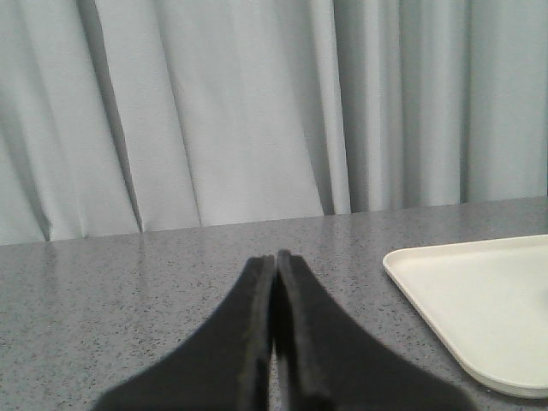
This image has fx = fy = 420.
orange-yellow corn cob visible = NO
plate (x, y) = column 471, row 309
